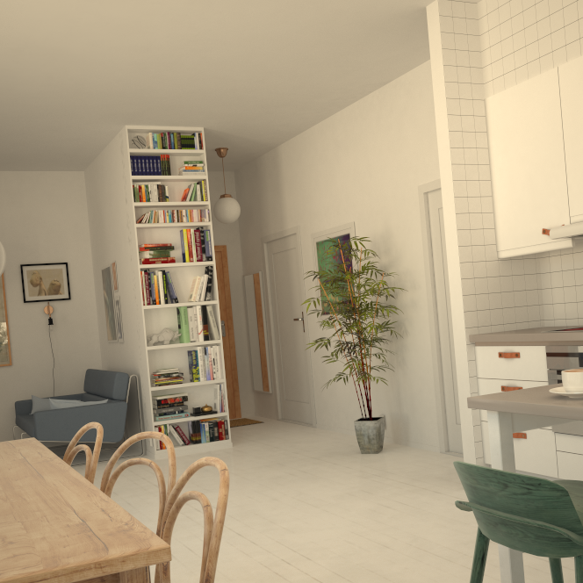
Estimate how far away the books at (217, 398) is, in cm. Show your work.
Opposite edges: (217, 385), (217, 412)
Physical size ~ 25.1 cm
Apparent size = 412 - 385 = 27 px
Focal length ~ 780 px
Depth = focal length * physical size / apparent size = 780 * 25.1 / 27 = 725.1 cm
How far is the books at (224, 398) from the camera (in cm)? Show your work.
Opposite edges: (222, 384), (224, 411)
Physical size ~ 24.9 cm
Apparent size = sqrt((224 - 222)**2 + (411 - 384)**2) = 27 px
Depth = focal length * physical size / apparent size = 780 * 24.9 / 27 = 719.3 cm
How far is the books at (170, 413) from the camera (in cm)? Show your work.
Opposite edges: (154, 413), (186, 412)
Physical size ~ 27.8 cm
Apparent size = sqrt((186 - 154)**2 + (413 - 412)**2) = 32 px
Depth = focal length * physical size / apparent size = 780 * 27.8 / 32 = 677.6 cm
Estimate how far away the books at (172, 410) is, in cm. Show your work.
Opposite edges: (154, 412), (187, 408)
Physical size ~ 29.9 cm
Apparent size = sqrt((187 - 154)**2 + (412 - 408)**2) = 33 px
Depth = focal length * physical size / apparent size = 780 * 29.9 / 33 = 706.7 cm
